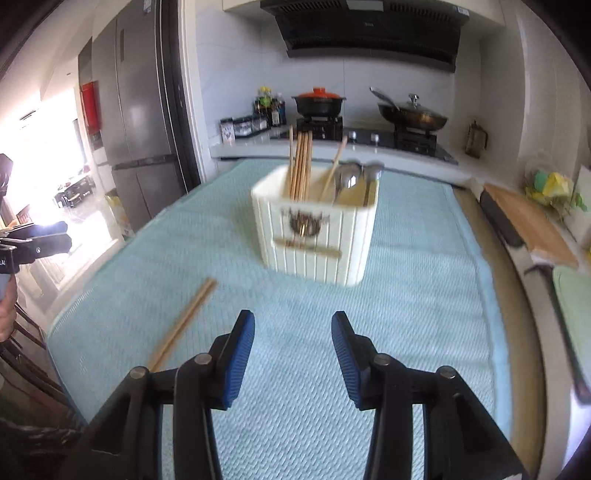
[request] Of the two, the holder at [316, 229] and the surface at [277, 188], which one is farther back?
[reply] The surface at [277, 188].
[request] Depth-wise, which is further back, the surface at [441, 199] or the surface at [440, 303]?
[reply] The surface at [441, 199].
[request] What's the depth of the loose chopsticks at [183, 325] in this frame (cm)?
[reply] 27.5 centimetres.
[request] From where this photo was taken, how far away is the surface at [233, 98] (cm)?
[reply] 89.3 centimetres.
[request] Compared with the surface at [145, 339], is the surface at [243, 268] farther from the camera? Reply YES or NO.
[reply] YES.
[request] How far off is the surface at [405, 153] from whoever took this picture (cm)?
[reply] 66.3 centimetres.
